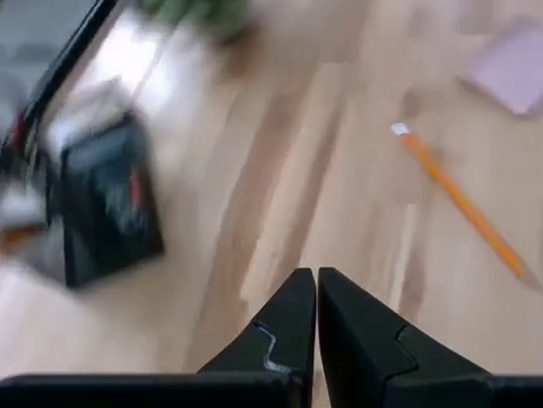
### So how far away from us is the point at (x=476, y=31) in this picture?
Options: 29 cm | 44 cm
44 cm

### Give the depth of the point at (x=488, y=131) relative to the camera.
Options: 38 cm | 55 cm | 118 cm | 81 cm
38 cm

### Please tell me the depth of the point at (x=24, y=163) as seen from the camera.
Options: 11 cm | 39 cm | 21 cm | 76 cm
39 cm

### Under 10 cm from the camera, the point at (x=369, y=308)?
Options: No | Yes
Yes

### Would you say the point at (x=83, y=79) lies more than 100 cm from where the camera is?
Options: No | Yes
No

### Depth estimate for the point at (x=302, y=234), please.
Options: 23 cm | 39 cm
39 cm

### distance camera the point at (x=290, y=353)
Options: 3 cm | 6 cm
6 cm

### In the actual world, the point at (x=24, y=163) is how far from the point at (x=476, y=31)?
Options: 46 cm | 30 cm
46 cm

